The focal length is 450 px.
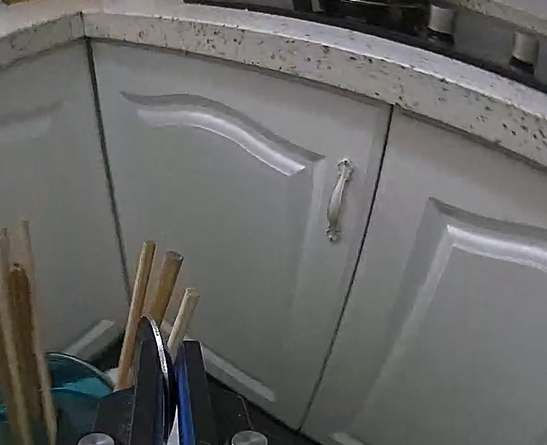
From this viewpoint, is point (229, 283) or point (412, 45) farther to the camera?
point (229, 283)

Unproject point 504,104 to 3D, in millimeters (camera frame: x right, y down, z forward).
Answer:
(201, -97, 333)

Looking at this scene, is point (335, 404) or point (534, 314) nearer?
point (534, 314)

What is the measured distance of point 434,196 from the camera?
44.0cm

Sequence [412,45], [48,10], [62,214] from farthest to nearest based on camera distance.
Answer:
1. [62,214]
2. [48,10]
3. [412,45]

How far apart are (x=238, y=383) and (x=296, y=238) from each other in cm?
41.5

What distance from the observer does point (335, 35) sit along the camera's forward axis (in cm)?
42.3

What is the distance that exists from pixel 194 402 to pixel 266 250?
0.53 metres

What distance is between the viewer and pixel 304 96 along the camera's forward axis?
462mm

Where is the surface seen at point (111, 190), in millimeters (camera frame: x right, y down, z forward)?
(-288, -58, 765)

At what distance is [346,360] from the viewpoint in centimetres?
64.2

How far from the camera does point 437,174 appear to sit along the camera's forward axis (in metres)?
0.43

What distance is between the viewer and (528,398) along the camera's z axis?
475 mm

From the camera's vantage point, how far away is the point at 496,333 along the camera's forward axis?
46.6 cm

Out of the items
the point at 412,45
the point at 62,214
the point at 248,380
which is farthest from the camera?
the point at 248,380

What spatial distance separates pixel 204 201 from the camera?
639 millimetres

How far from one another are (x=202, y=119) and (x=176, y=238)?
0.24 m

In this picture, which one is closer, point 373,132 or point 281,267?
point 373,132

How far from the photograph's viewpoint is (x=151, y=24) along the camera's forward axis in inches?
19.16

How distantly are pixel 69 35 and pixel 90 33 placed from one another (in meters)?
0.03

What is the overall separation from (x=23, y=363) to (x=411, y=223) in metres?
0.40

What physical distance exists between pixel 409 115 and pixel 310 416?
0.58 m

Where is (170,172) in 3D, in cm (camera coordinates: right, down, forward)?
(-15.1, -7.4, 64.9)
